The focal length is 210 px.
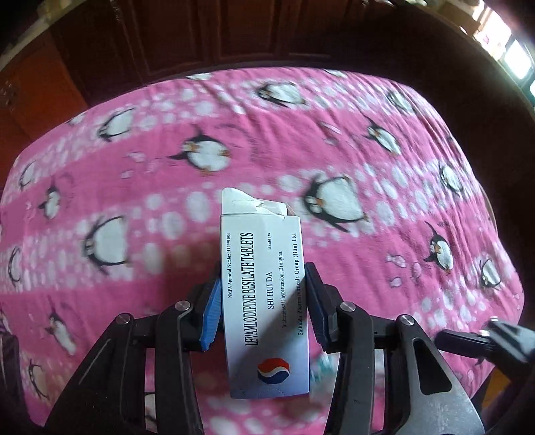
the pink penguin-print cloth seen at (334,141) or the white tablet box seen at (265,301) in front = the white tablet box
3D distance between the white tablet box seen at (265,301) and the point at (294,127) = 0.157m
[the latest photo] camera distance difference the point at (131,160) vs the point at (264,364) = 0.068m
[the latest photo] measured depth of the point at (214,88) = 0.195m
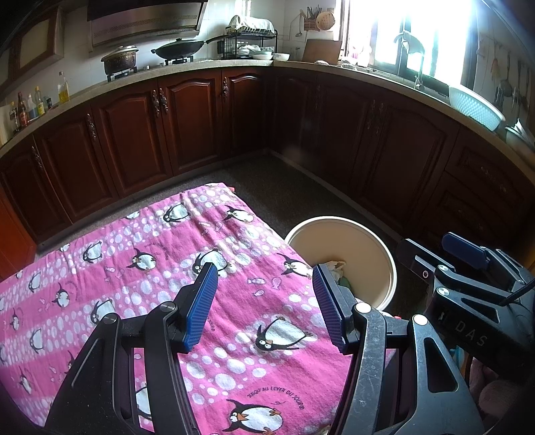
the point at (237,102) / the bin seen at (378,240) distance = 1.248m
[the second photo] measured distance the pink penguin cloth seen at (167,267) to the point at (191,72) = 1.155m
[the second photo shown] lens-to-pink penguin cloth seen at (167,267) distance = 0.285m
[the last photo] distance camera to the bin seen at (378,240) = 0.448m
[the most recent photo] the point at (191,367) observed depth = 0.181m
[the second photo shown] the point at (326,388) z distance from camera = 0.135m
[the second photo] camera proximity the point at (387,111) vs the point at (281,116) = the point at (387,111)
